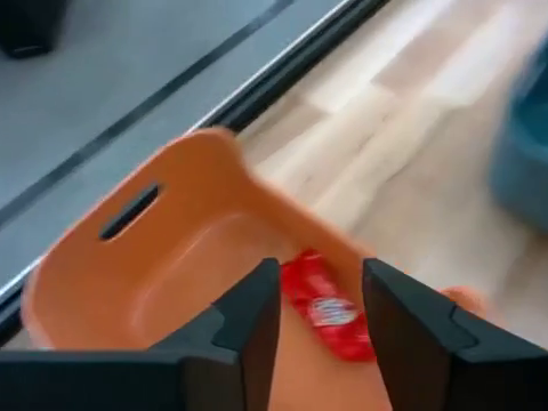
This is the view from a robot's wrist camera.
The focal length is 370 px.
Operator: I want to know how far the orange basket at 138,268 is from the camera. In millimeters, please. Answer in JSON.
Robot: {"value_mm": 243}
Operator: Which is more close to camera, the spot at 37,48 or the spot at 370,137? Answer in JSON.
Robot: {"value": "spot at 370,137"}
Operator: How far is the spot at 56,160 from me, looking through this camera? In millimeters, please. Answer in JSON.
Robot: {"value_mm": 1475}
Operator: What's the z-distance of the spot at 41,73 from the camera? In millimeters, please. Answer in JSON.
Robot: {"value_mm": 1774}
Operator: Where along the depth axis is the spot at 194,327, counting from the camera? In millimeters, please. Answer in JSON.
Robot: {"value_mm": 66}
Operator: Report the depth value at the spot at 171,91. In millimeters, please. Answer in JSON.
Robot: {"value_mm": 1581}
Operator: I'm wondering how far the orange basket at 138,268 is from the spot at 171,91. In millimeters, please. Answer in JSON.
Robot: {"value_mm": 1475}
